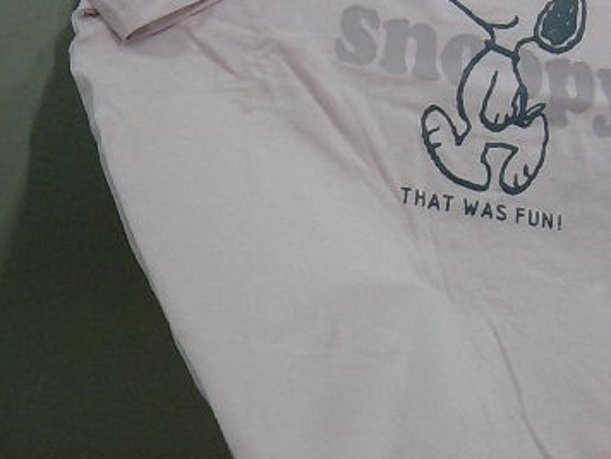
Question: For this image, determine the depth of the surface at (610,91).
Answer: It's 51.6 centimeters away.

Question: Give the depth of the surface at (390,57) relative to the camera.
Answer: 47.3 centimeters.

Question: Estimate the camera's range to the surface at (47,231).
Answer: Close to 41.6 centimeters.

Question: Find the distance between the surface at (493,258) and the surface at (196,114).
Answer: Estimated: 19.4 centimeters.

